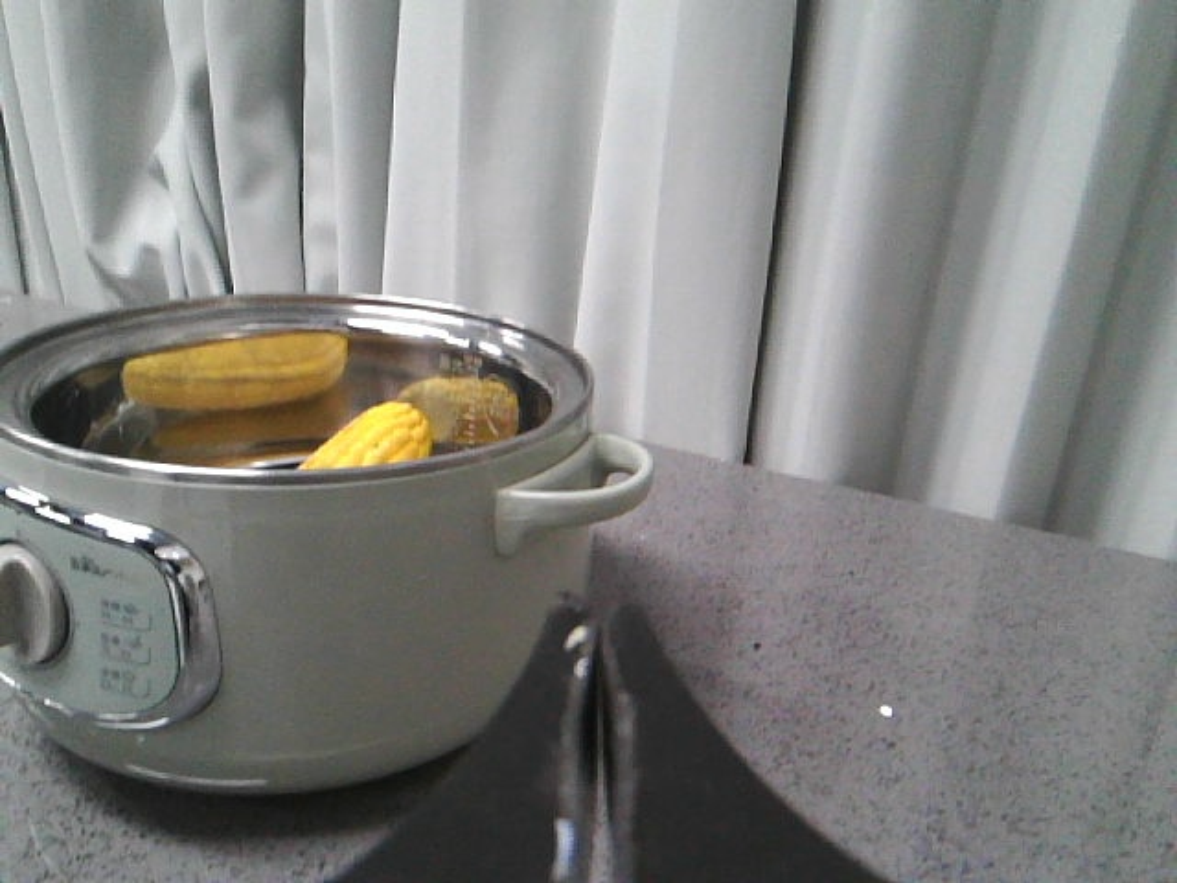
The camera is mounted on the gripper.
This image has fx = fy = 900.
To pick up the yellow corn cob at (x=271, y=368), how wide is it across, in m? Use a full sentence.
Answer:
A gripper closing on the yellow corn cob at (x=271, y=368) needs an opening of about 0.035 m.
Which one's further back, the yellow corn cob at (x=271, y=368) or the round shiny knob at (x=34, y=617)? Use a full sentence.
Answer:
Of the yellow corn cob at (x=271, y=368) and the round shiny knob at (x=34, y=617), the one with the larger depth is the yellow corn cob.
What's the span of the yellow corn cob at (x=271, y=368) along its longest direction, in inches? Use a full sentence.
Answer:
Based on the photo, the length of the yellow corn cob at (x=271, y=368) is estimated at 4.3 in.
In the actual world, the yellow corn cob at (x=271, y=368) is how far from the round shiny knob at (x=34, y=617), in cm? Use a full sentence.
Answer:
The distance separating the yellow corn cob at (x=271, y=368) and the round shiny knob at (x=34, y=617) is roughly 20.2 cm.
